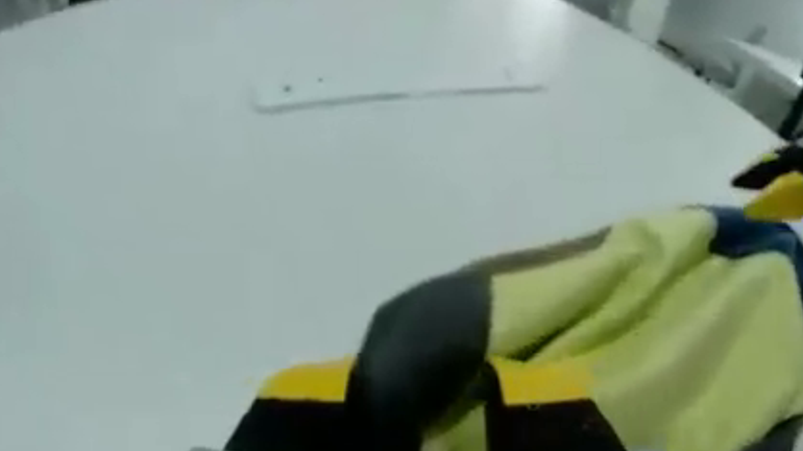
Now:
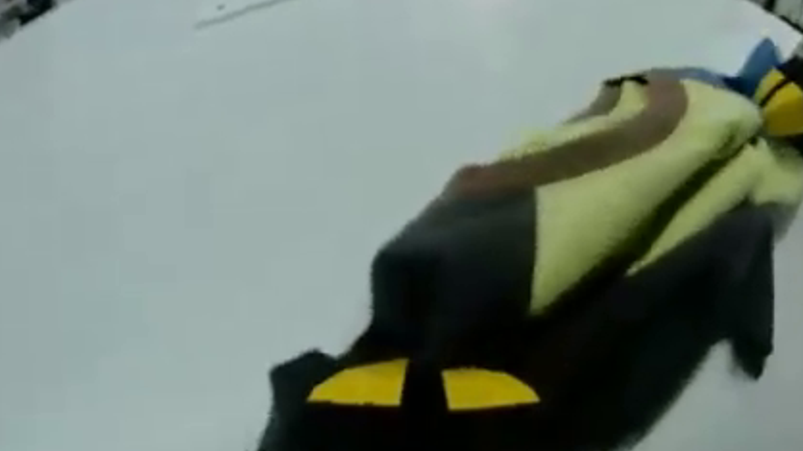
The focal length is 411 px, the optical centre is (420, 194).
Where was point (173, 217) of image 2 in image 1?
hidden
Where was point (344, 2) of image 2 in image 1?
[437, 128]
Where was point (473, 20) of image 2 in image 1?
[584, 195]
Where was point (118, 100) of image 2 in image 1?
[143, 193]
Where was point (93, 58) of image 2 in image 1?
[120, 99]
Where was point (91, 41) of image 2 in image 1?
[122, 70]
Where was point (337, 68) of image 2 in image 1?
[438, 248]
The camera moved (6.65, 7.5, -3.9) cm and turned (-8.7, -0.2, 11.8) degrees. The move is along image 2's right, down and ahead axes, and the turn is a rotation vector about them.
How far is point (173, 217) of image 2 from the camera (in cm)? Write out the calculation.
In image 1: hidden, so can't triangulate
Depth by eye: about 17.1 cm
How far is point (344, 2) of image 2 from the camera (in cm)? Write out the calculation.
In image 1: (437, 128)
Lens distortion: too large to triangulate
Depth by eye: about 33.6 cm
